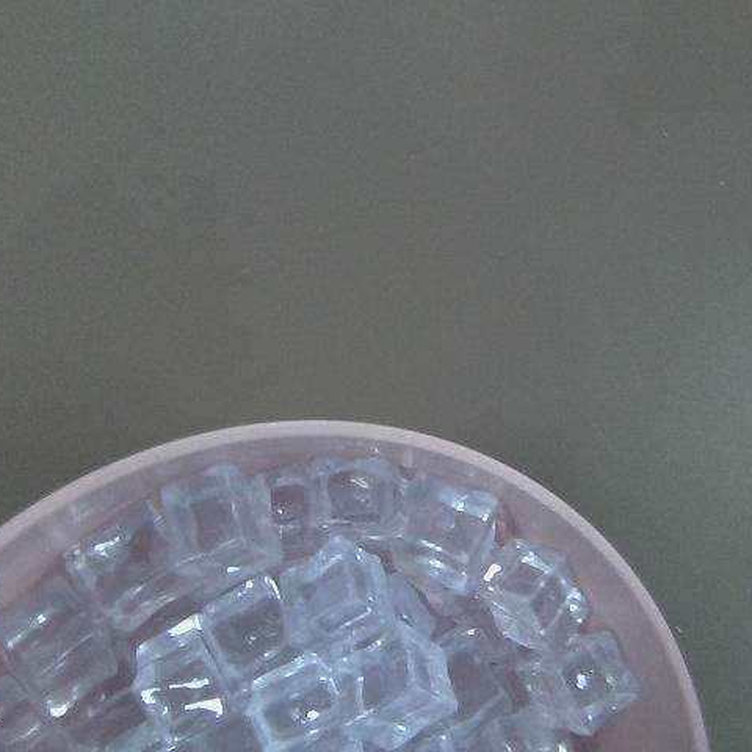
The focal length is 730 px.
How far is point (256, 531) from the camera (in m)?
0.18
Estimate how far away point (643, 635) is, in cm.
18.6
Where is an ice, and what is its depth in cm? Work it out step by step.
Pixel: (582, 685)
Edges: (538, 709), (624, 662)
Size in the image = sqrt((624 - 538)**2 + (709 - 662)**2) = 98 px
Physical size ~ 2.8 cm
Distance = focal length * physical size / size in the image = 730 * 2.8 / 98 = 20.9 cm
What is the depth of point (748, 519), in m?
0.30
